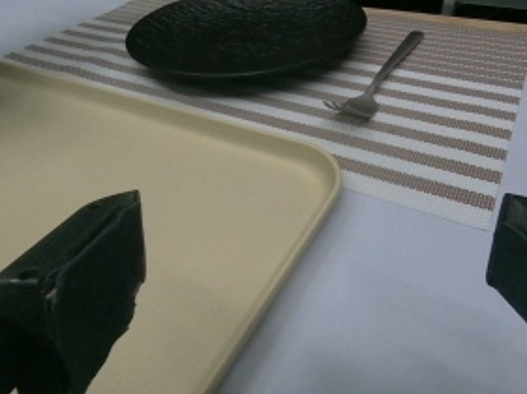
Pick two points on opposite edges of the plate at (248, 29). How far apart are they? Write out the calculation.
Actual size ≈ 20.4 cm
Edge pixels: (126, 45), (367, 20)
Size in pixels = √((367 - 126)² + (45 - 20)²) = 242 px
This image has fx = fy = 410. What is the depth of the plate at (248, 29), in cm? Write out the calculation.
Distance from the camera = focal length · actual size / size in pixels = 410 · 20.4 / 242 = 34.6 cm
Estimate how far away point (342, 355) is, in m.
0.153
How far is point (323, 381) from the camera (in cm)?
14.6
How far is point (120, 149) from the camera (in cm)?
26.0
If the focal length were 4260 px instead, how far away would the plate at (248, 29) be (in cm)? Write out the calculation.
Distance from the camera = focal length · actual size / size in pixels = 4260 · 20.4 / 242 = 359.1 cm
